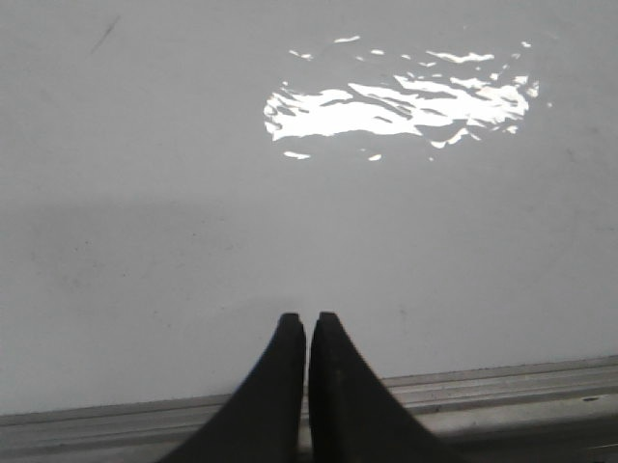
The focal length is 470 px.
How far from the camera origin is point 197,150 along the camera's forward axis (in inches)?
7.15

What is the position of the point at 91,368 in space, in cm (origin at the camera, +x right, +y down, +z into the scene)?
(-7.4, 5.3, 16.4)

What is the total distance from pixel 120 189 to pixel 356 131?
0.303ft

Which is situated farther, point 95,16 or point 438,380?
point 95,16

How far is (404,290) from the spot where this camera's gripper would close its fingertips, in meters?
0.07

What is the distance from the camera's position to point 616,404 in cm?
16.5

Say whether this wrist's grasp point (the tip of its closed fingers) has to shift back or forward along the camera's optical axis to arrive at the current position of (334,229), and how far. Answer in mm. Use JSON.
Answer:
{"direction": "forward", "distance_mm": 65}

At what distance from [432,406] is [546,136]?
4.51 inches

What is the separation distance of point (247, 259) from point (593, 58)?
0.542ft

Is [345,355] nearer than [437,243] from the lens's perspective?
Yes

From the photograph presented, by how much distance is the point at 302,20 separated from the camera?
0.19 m

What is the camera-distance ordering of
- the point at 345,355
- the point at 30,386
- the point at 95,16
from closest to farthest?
the point at 345,355 < the point at 30,386 < the point at 95,16

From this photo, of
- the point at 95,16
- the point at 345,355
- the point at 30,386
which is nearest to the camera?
the point at 345,355

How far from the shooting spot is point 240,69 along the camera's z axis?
0.615 ft

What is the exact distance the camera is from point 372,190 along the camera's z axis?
0.18m

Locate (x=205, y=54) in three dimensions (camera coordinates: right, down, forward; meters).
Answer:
(-0.041, -0.062, 0.187)

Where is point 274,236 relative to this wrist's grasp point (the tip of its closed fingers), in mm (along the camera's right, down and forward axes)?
(-13, -24, 63)

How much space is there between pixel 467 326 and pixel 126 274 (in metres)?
0.13

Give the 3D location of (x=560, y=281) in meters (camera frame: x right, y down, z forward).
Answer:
(0.096, 0.026, 0.184)

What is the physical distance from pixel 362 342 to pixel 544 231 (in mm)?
84

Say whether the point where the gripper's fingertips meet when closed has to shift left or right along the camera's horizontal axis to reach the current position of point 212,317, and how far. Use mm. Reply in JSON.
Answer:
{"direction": "left", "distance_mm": 35}

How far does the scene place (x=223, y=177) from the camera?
0.595 ft

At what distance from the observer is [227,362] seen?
0.546 ft

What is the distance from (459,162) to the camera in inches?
7.44

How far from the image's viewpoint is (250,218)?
0.590ft

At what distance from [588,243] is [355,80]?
11.1 cm
